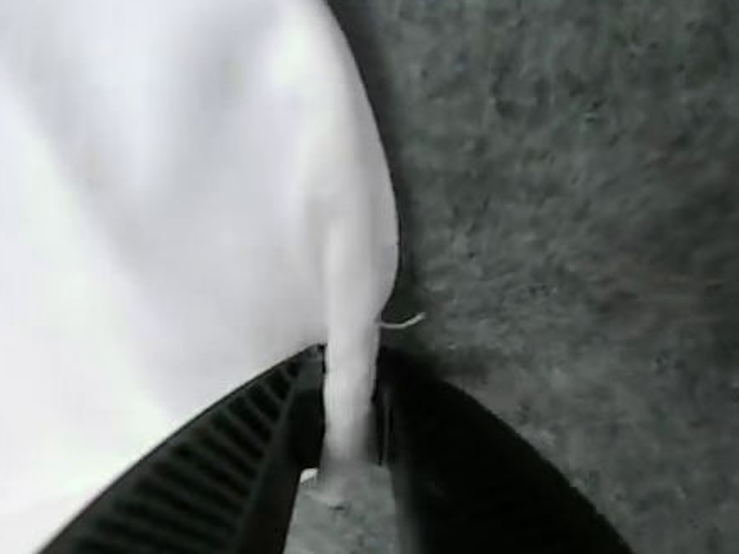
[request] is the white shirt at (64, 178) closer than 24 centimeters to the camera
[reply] Yes.
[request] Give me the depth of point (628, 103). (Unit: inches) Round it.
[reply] ~4 inches.
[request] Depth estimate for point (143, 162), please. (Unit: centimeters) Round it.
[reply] ~10 centimeters.
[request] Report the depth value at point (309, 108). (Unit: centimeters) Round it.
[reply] ~10 centimeters.
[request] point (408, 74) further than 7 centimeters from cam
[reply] Yes.
